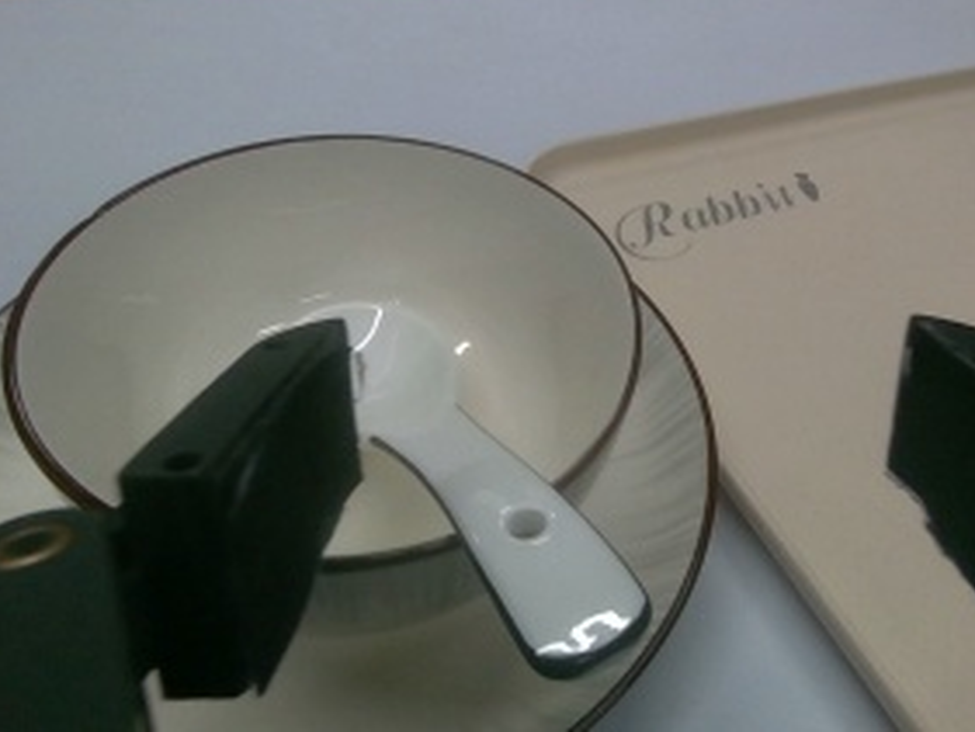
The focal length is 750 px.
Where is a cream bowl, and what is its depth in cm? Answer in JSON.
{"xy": [289, 234], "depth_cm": 18.2}
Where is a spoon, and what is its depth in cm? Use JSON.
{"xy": [560, 581], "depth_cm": 10.1}
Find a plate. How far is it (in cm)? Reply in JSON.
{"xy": [425, 674], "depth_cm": 16.0}
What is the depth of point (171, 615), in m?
0.067
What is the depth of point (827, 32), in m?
0.436
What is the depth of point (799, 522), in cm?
19.8
